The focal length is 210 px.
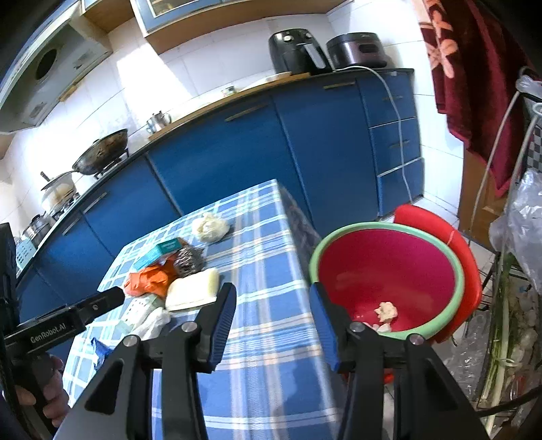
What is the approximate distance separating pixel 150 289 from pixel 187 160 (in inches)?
19.92

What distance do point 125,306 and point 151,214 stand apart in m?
0.448

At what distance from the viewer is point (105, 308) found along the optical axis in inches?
5.11

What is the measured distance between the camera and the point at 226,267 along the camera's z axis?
0.311 meters

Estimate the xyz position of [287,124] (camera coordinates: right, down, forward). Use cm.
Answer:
(5.7, -39.1, 66.2)

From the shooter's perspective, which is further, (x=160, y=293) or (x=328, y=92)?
(x=328, y=92)

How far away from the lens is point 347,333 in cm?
7.5

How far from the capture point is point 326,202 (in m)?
0.873

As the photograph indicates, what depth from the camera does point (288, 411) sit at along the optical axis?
0.426 feet

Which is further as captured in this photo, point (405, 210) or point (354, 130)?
point (354, 130)

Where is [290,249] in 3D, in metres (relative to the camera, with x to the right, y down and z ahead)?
(0.026, 0.021, 0.290)

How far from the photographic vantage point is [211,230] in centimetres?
35.1

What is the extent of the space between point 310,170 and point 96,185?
0.828 metres

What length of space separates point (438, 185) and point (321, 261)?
1.090 m

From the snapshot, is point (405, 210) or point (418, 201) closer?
point (405, 210)

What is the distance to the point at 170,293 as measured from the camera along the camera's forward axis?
0.273m

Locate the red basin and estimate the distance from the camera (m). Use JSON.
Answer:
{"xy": [389, 270], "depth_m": 0.388}

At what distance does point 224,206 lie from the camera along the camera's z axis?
48.8cm
